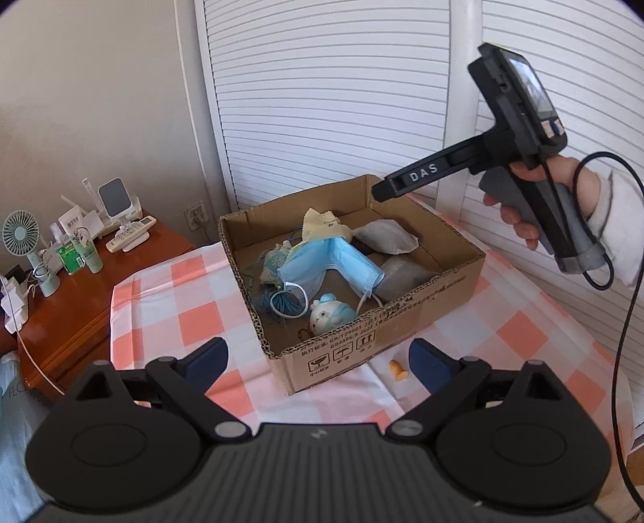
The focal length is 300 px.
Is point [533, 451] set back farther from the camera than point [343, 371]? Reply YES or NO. NO.
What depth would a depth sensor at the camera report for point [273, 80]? 63.4cm.
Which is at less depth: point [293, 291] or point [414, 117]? Point [293, 291].
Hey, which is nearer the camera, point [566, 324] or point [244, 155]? Point [566, 324].
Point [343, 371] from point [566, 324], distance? 31.0cm.
